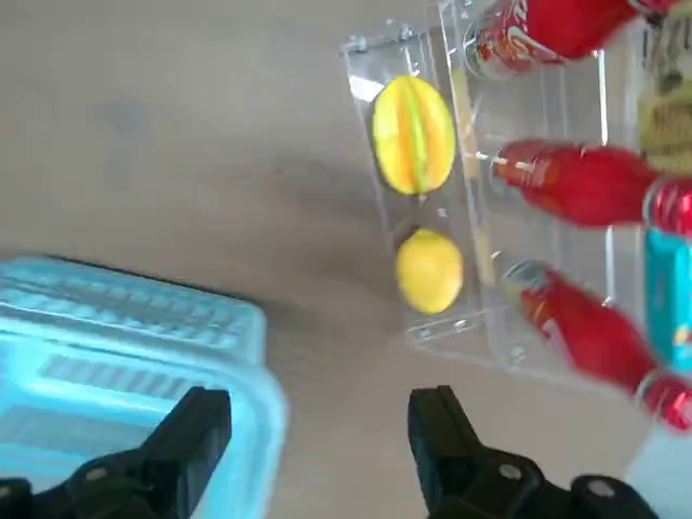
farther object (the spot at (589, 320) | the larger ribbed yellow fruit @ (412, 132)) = the larger ribbed yellow fruit @ (412, 132)
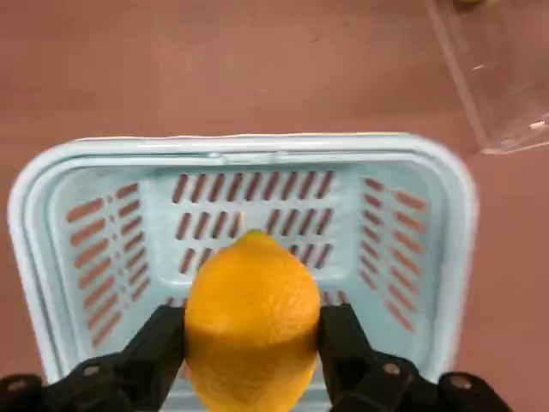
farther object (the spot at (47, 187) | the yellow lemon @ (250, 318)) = the spot at (47, 187)
